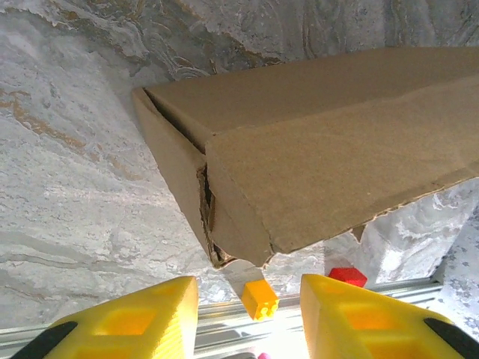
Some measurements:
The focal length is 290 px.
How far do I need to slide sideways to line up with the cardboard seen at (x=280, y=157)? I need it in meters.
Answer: 0.012 meters to the right.
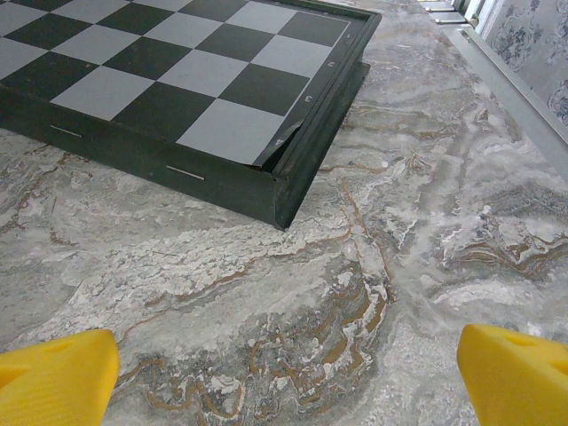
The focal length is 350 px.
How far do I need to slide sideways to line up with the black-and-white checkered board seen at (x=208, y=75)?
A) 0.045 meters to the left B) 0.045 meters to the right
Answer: A
